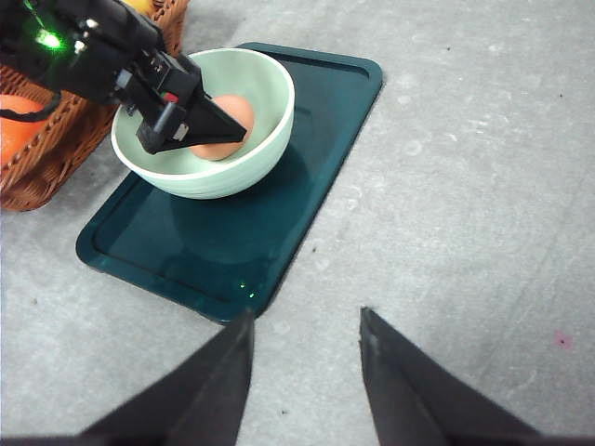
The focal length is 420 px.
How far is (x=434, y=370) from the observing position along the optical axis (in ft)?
0.29

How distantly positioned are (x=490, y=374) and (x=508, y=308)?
0.138ft

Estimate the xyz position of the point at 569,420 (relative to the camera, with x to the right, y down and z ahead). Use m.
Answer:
(0.137, 0.103, 0.218)

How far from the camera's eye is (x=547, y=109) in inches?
13.16

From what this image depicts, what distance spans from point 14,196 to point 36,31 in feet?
0.50

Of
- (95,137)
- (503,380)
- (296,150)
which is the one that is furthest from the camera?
(95,137)

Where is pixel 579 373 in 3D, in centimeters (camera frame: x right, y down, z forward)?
(15.0, 8.3, 23.0)

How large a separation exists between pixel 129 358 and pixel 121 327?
23 millimetres

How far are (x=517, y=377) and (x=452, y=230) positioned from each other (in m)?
0.10

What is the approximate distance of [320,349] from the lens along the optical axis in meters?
0.26

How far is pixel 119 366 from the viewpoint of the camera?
268 millimetres

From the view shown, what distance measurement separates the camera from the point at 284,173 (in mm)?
331

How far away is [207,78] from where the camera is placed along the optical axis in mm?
336

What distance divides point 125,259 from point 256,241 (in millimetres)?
97

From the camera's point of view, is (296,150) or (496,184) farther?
(296,150)

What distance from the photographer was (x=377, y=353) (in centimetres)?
9.9

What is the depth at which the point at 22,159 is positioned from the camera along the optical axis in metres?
0.29

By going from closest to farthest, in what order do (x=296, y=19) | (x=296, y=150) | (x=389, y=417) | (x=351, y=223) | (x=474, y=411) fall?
(x=474, y=411)
(x=389, y=417)
(x=351, y=223)
(x=296, y=150)
(x=296, y=19)

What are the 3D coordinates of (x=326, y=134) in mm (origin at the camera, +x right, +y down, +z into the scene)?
(18, -73, 347)

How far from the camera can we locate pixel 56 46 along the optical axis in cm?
21.7

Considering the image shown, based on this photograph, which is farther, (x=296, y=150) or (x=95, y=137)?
(x=95, y=137)

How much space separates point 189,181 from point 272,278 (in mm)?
82

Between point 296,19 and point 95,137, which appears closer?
point 95,137
